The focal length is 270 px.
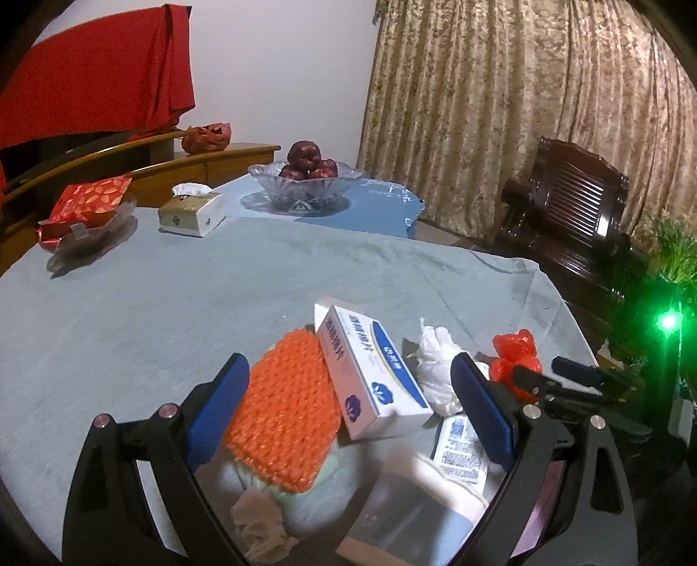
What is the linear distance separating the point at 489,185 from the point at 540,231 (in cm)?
59.6

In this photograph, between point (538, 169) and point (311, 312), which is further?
point (538, 169)

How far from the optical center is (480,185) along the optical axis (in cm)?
181.9

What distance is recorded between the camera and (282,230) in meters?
0.443

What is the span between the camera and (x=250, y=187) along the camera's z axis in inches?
28.71

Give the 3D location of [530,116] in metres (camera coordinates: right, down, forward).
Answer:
(1.269, -1.202, 1.290)

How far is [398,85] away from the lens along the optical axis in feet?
6.021

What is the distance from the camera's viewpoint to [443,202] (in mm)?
2067

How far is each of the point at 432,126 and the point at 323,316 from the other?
220.1 centimetres

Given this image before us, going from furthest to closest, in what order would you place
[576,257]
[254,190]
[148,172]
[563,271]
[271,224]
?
1. [576,257]
2. [563,271]
3. [148,172]
4. [254,190]
5. [271,224]

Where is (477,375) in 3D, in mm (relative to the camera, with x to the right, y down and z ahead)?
(48, 34, 90)

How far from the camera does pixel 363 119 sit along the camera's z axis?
2191 millimetres

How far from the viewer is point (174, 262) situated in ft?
1.137

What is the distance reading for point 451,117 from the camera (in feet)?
5.629

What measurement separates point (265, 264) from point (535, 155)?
196.2cm

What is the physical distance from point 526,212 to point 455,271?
41.30 inches

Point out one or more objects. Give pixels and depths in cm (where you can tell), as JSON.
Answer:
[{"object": "red bag", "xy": [502, 368], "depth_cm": 19.8}, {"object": "glass fruit bowl", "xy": [307, 182]}, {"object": "tissue box", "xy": [192, 213], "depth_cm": 39.7}, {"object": "dish", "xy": [109, 230]}, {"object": "white-and-blue box", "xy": [374, 382], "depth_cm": 16.3}]

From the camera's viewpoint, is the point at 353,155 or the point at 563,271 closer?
the point at 563,271
